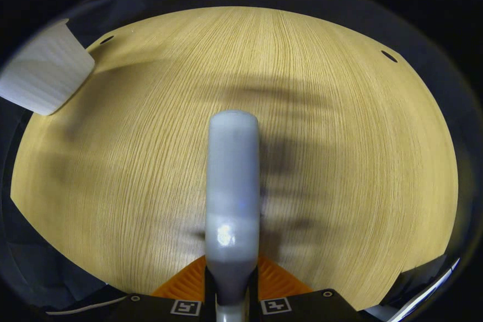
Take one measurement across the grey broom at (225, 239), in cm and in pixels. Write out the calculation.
Physical size: about 3.3 cm
Endpoints: (205, 239), (259, 240)
Apparent size = sqrt((259 - 205)^2 + (240 - 239)^2) = 54 px
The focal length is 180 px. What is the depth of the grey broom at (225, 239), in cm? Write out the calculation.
Depth = focal length * physical size / apparent size = 180 * 3.3 / 54 = 11.0 cm
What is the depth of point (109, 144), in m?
0.17
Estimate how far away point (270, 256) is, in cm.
13.6
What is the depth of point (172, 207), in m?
0.15
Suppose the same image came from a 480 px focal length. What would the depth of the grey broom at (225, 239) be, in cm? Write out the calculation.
Depth = focal length * physical size / apparent size = 480 * 3.3 / 54 = 29.3 cm
